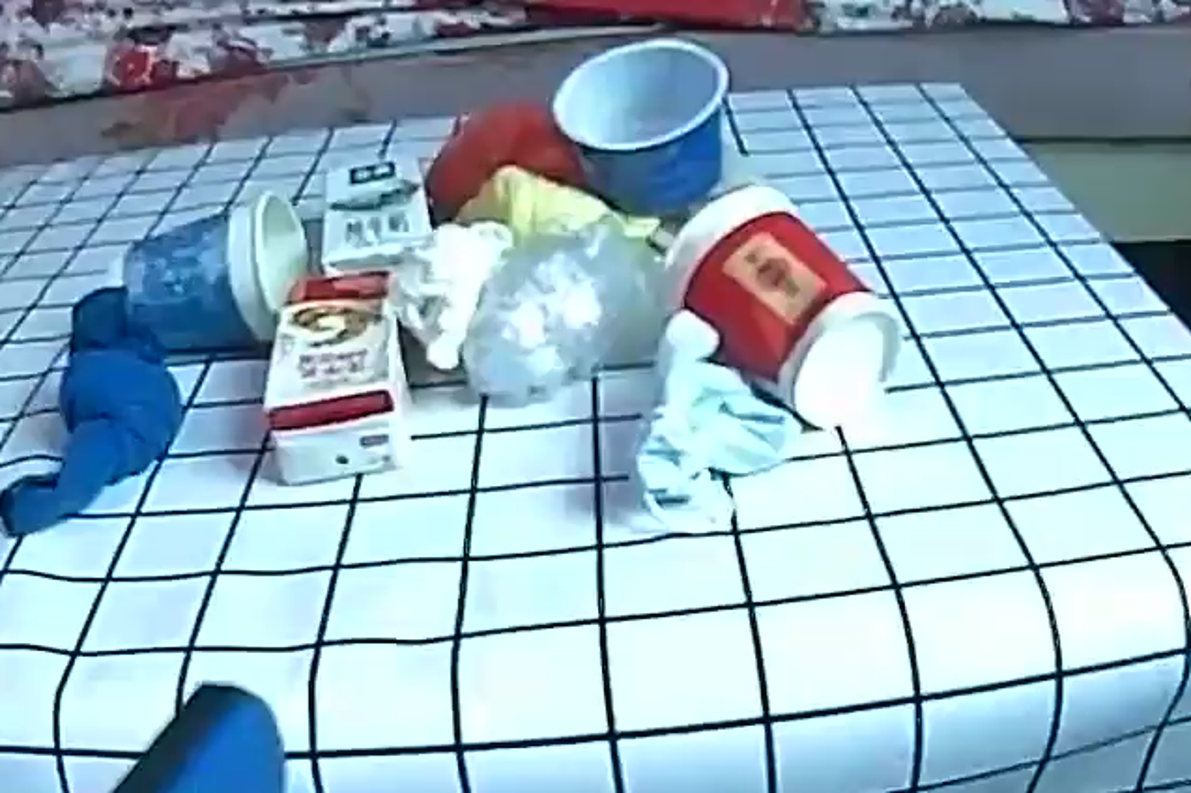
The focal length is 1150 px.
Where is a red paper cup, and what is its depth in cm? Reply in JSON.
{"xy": [789, 315], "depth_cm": 41.3}
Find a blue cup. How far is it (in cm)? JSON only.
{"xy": [634, 163], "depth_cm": 51.7}
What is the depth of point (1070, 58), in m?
0.859
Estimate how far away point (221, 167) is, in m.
0.699
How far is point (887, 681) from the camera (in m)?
0.330
